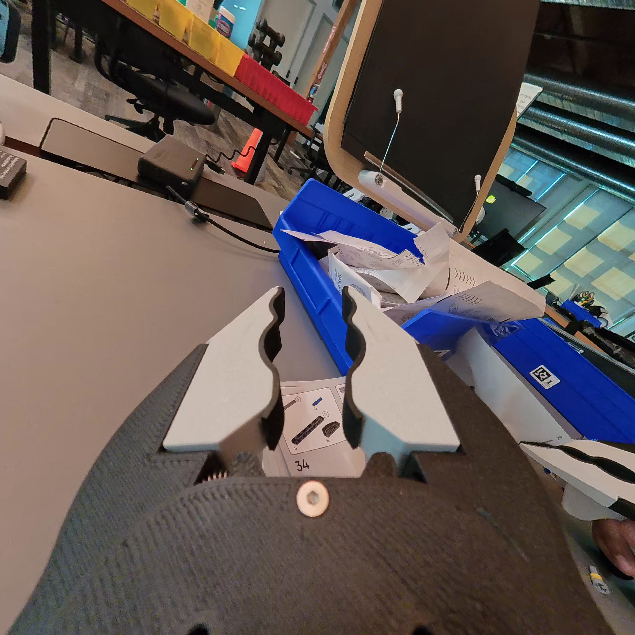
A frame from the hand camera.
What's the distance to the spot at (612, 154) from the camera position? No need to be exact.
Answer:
About 156 in from the camera.
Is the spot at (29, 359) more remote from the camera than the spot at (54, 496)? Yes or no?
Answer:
Yes
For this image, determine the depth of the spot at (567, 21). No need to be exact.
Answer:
I'd say 125 in.
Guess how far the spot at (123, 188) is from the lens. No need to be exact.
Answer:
I'd estimate 11 in.
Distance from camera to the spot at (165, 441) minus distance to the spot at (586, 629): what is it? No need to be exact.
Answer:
Close to 1 in.
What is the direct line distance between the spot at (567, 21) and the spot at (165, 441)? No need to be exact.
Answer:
It's about 221 in.
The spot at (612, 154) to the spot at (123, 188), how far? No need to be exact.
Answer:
About 248 in.
